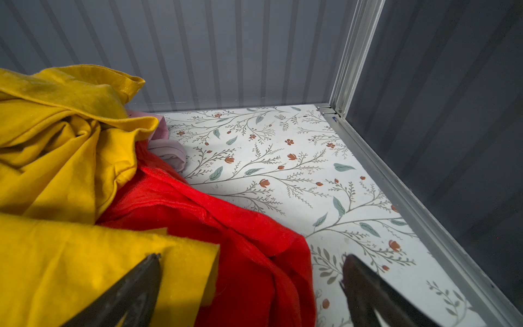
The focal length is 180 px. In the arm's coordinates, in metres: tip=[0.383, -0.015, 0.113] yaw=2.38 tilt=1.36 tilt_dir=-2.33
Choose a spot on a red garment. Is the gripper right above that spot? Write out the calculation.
Red garment: at (264, 284)
Spot straight below the gripper: (250, 295)
Offset right in the picture ≈ 0.010 m
Offset up in the picture ≈ 0.008 m
Picture right, in the arm's axes = (cos(yaw), sin(yaw)) = (cos(2.38), sin(2.38)) = (-0.724, 0.690)
Picture up, in the arm's axes = (-sin(yaw), cos(yaw)) = (-0.690, -0.724)
Move = offset right · picture right + offset up · picture up = 0.010 · (-0.724, 0.690) + 0.008 · (-0.690, -0.724) = (-0.013, 0.001) m
New position = tip + move = (0.383, -0.015) + (-0.013, 0.001) = (0.370, -0.014) m
Distance to move = √((-0.013)² + 0.001²) = 0.013 m
Lined up (within 0.02 m)? 0.013 < 0.02, so yes
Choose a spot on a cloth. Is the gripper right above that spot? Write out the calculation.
Cloth: at (62, 262)
Spot straight below the gripper: (250, 295)
Offset right in the picture ≈ -0.091 m
Offset up in the picture ≈ -0.002 m
Picture right, in the arm's axes = (cos(yaw), sin(yaw)) = (cos(2.38), sin(2.38)) = (-0.724, 0.690)
Picture up, in the arm's axes = (-sin(yaw), cos(yaw)) = (-0.690, -0.724)
Move = offset right · picture right + offset up · picture up = -0.091 · (-0.724, 0.690) + (-0.002) · (-0.690, -0.724) = (0.067, -0.061) m
New position = tip + move = (0.383, -0.015) + (0.067, -0.061) = (0.450, -0.076) m
Distance to move = √(0.067² + (-0.061)²) = 0.091 m
Lined up (within 0.02 m)? 0.091 ≥ 0.02, so no
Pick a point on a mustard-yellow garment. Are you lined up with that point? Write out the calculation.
Mustard-yellow garment: at (69, 134)
Spot straight below the gripper: (250, 295)
Offset right in the picture ≈ -0.148 m
Offset up in the picture ≈ 0.087 m
Picture right, in the arm's axes = (cos(yaw), sin(yaw)) = (cos(2.38), sin(2.38)) = (-0.724, 0.690)
Picture up, in the arm's axes = (-sin(yaw), cos(yaw)) = (-0.690, -0.724)
Move = offset right · picture right + offset up · picture up = -0.148 · (-0.724, 0.690) + 0.087 · (-0.690, -0.724) = (0.047, -0.165) m
New position = tip + move = (0.383, -0.015) + (0.047, -0.165) = (0.430, -0.180) m
Distance to move = √(0.047² + (-0.165)²) = 0.172 m
Lined up (within 0.02 m)? 0.172 ≥ 0.02, so no
